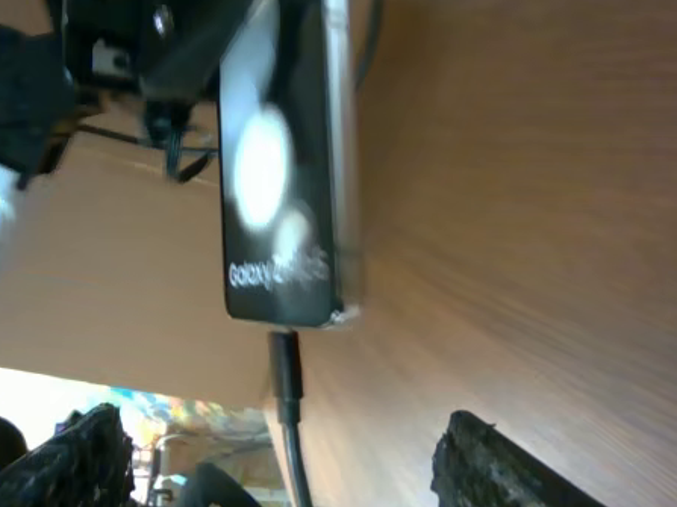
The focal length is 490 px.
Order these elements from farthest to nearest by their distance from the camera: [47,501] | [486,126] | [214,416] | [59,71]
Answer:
[214,416]
[486,126]
[59,71]
[47,501]

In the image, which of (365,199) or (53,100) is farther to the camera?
(365,199)

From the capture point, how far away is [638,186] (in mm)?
301

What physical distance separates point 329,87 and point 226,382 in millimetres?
868

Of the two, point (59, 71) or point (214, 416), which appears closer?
point (59, 71)

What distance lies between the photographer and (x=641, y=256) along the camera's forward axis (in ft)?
0.95

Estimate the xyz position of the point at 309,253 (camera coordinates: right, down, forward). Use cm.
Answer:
(-0.7, 0.0, 12.2)

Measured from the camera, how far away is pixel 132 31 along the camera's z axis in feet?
0.61

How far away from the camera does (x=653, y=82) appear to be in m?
0.31

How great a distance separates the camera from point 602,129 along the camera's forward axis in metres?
0.33

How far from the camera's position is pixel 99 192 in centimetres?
76.3

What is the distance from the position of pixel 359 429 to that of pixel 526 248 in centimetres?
28.8

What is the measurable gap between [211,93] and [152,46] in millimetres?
26

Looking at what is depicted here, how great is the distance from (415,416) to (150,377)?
58.3 centimetres

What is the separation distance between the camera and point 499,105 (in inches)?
17.27

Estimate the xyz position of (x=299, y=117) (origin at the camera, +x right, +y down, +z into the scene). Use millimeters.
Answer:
(-10, -35, 126)

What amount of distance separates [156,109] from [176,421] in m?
2.67

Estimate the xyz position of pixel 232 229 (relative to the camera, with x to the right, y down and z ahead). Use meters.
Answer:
(-0.035, -0.008, 0.161)

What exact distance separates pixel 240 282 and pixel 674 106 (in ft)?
0.89

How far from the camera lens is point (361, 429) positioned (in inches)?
21.45

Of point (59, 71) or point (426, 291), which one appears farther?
point (426, 291)

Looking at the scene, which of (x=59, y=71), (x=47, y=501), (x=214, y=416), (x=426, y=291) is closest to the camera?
(x=47, y=501)

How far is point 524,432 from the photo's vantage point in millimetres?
338
